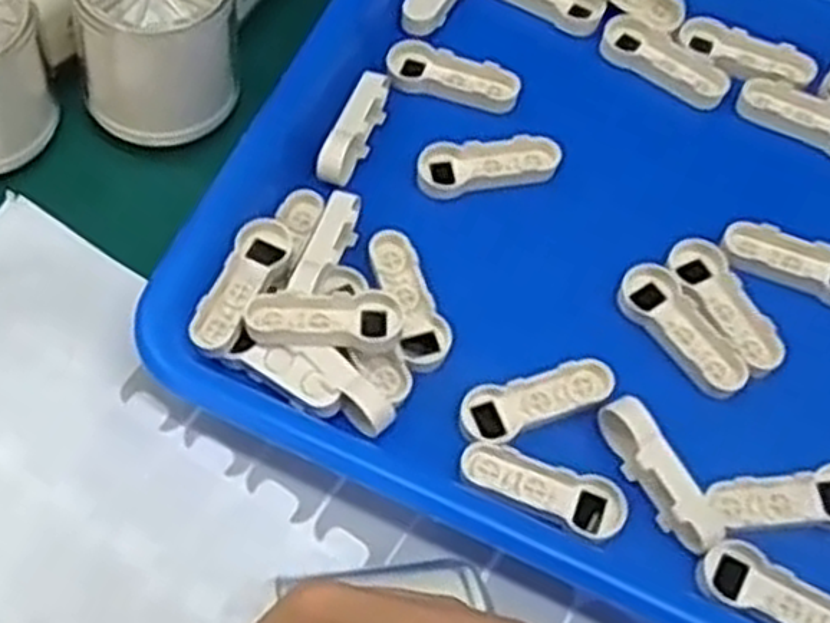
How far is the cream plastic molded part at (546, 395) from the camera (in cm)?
33.2
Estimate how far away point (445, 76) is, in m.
0.388
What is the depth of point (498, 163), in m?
0.368
